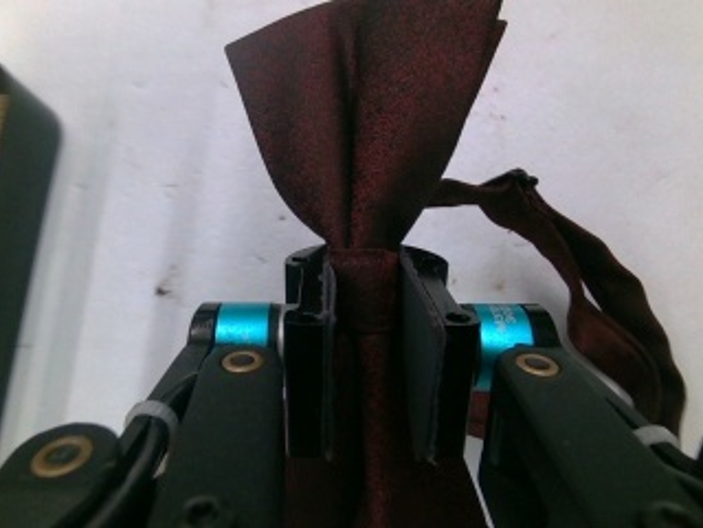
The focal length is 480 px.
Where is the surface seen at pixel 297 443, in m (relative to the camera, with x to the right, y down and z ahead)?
(-0.009, 0.029, 0.077)

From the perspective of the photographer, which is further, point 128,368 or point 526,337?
point 128,368

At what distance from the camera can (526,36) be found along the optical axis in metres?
0.182

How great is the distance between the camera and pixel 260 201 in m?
0.176

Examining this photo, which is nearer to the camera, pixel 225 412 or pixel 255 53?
pixel 225 412

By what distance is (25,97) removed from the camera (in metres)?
0.168

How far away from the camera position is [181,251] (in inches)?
6.87

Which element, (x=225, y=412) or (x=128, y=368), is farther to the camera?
(x=128, y=368)

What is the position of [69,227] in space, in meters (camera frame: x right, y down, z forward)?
(-0.111, -0.014, 0.180)

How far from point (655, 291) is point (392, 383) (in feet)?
0.380

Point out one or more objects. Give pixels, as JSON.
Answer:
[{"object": "dark red bow tie", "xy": [367, 144]}]

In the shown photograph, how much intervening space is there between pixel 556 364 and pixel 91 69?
0.210 meters

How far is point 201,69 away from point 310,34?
12.3 centimetres

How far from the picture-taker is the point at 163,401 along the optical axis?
0.219ft

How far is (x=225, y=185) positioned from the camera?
0.586ft

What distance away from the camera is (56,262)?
0.581 feet

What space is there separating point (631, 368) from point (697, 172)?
0.075 m

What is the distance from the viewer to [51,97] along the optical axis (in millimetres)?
192
